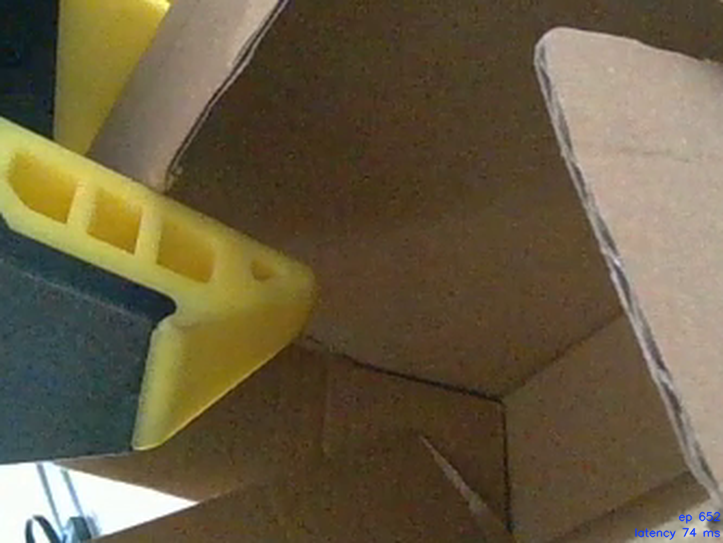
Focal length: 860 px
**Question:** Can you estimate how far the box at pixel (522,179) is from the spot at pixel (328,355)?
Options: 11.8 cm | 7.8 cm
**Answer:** 7.8 cm

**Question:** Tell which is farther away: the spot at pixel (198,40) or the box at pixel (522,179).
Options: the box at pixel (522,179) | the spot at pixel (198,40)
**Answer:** the box at pixel (522,179)

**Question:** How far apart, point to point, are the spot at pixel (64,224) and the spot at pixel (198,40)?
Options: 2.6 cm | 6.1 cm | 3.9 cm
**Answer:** 3.9 cm

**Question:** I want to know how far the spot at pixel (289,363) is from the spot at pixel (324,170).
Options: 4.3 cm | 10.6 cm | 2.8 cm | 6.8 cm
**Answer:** 6.8 cm

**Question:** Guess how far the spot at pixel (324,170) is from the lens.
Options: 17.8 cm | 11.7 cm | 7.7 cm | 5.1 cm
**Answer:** 17.8 cm

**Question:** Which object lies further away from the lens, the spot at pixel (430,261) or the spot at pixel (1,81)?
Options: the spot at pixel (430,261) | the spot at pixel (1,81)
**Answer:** the spot at pixel (430,261)

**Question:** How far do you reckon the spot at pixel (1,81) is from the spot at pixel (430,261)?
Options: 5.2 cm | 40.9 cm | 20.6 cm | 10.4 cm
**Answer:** 10.4 cm

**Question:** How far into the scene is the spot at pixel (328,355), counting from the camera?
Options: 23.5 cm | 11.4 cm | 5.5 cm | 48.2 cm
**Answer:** 23.5 cm

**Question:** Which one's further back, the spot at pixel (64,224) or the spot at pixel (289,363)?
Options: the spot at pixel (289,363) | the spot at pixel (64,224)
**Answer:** the spot at pixel (289,363)

